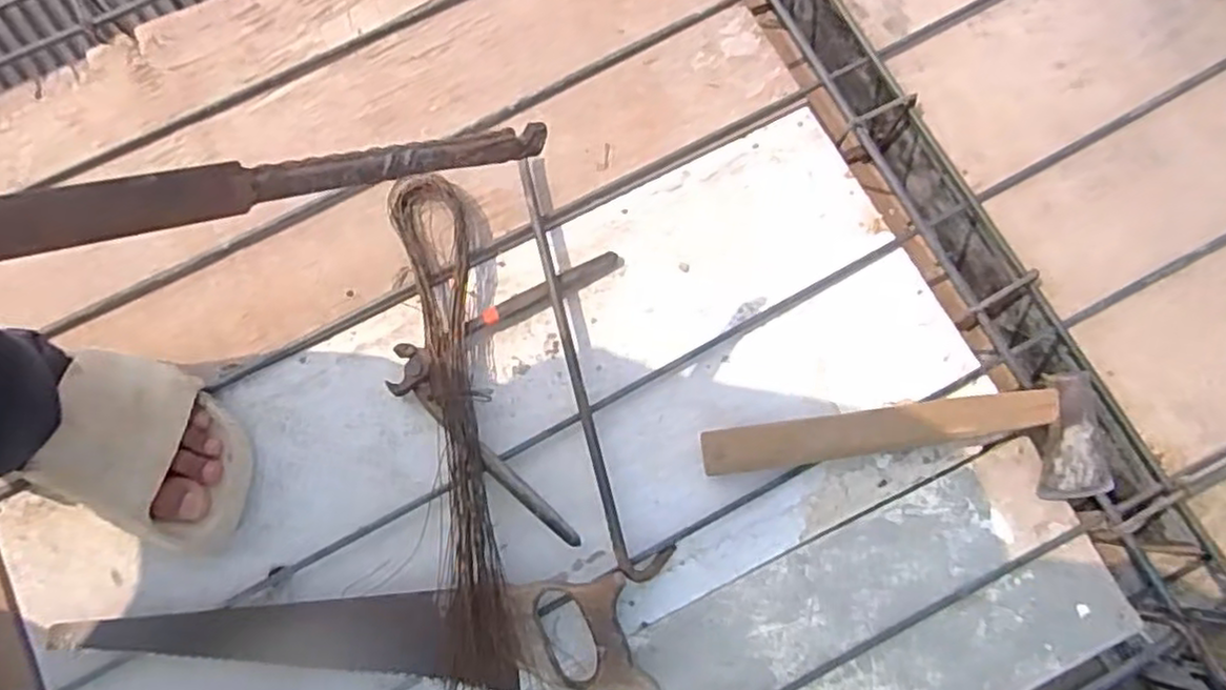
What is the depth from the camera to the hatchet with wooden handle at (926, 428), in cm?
60.1
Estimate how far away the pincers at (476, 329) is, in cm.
62.6
